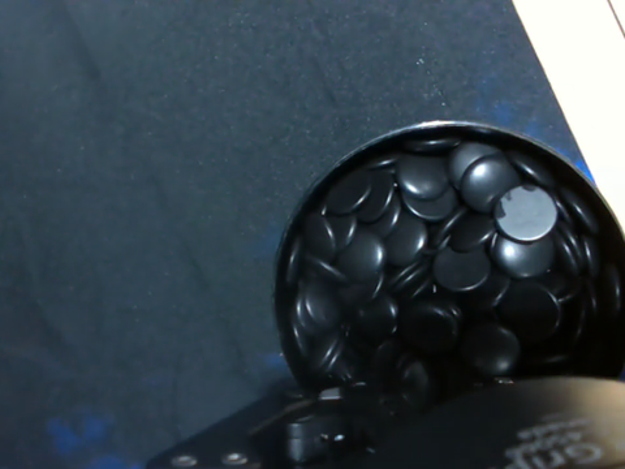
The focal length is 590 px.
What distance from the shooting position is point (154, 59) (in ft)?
0.897

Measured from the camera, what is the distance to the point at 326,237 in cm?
22.6

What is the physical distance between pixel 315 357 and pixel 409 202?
7.0cm

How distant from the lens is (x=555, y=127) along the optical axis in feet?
0.827

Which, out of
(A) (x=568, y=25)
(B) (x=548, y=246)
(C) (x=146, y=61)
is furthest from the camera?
(C) (x=146, y=61)

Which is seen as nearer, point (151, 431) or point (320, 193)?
point (320, 193)

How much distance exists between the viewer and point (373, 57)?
26.1 centimetres

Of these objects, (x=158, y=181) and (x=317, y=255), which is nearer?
(x=317, y=255)

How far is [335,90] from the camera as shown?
0.264 metres

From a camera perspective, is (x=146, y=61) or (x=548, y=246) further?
(x=146, y=61)

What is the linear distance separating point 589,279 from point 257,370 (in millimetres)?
149

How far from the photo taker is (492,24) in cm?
25.3

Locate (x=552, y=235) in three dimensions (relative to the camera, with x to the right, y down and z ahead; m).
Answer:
(0.086, 0.000, 0.212)

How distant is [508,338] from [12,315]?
233mm

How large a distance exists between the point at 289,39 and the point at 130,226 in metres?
0.114

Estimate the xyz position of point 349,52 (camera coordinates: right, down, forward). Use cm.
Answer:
(1.6, -8.1, 26.2)

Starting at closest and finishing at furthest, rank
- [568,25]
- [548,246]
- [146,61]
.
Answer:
1. [548,246]
2. [568,25]
3. [146,61]

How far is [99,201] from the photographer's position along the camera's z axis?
11.09 inches

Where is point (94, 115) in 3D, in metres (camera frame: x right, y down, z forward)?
(-0.103, -0.056, 0.279)

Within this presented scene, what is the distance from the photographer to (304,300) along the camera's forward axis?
0.748 feet

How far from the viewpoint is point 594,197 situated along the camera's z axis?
0.667 ft

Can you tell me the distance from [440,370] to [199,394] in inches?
4.78

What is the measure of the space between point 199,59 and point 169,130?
0.117 feet
